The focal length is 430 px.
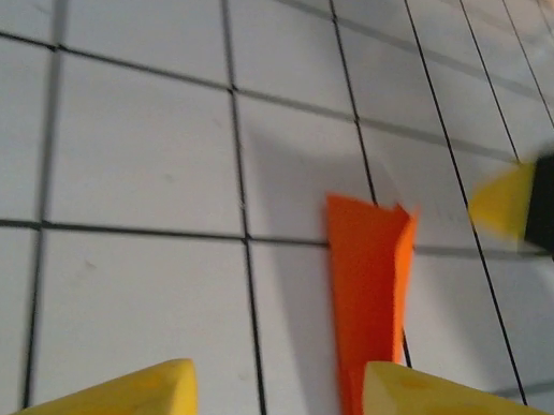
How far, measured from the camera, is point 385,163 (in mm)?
315

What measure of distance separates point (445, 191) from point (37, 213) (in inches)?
11.14

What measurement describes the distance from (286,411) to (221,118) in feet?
0.547

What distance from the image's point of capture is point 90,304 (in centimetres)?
18.1

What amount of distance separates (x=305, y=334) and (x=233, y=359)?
0.044 metres

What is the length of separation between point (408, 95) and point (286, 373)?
26.0cm

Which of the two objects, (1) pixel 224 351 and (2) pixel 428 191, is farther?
(2) pixel 428 191

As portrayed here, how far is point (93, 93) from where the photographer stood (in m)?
0.223

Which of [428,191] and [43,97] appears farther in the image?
[428,191]

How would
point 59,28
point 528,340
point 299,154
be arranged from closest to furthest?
point 59,28, point 299,154, point 528,340

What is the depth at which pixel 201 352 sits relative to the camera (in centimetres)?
19.5

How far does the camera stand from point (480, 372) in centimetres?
27.6

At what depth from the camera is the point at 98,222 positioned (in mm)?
197

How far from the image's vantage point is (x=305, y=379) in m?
0.215

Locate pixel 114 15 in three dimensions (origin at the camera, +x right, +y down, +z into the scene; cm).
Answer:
(-9.5, -11.2, 25.0)

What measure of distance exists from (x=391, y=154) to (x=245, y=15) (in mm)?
146

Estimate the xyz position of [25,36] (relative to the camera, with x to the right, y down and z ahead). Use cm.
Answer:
(-12.9, -8.7, 21.8)

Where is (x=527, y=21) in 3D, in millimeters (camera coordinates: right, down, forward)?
(335, -248, 578)

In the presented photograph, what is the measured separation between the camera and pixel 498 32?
0.516 m

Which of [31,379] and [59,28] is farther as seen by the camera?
[59,28]

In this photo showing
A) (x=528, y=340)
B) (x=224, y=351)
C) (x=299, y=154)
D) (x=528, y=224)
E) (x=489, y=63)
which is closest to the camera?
(x=528, y=224)

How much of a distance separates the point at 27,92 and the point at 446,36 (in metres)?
0.398

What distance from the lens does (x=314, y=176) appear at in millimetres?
275
